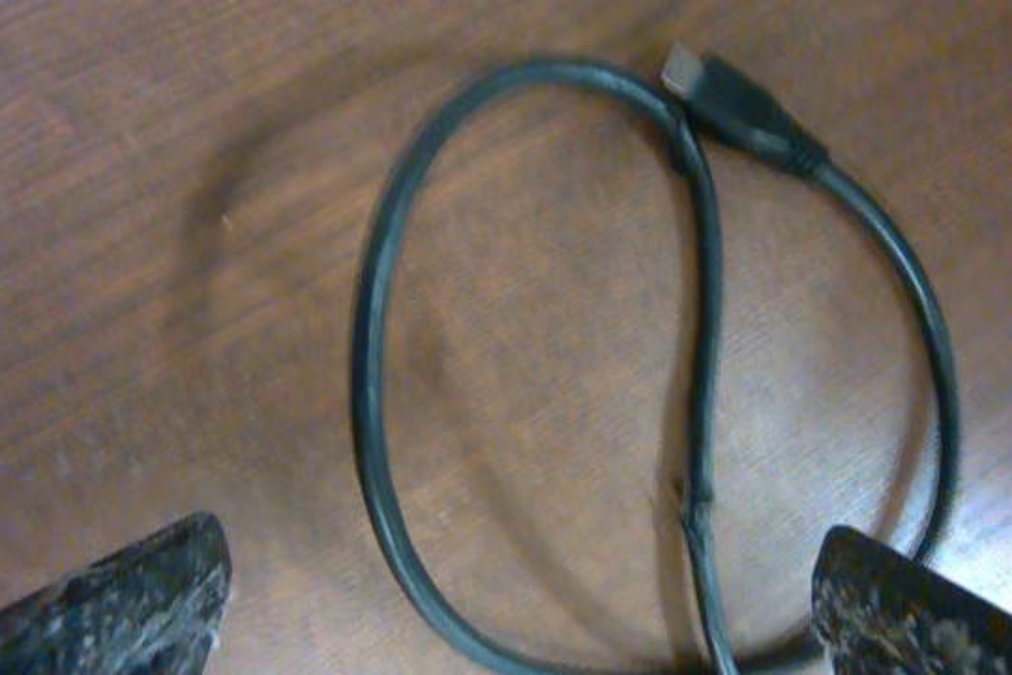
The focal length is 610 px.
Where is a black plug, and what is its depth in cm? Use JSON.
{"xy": [733, 109], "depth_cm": 14.3}
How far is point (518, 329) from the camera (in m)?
0.146
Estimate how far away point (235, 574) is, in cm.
13.9
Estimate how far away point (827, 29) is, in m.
0.152
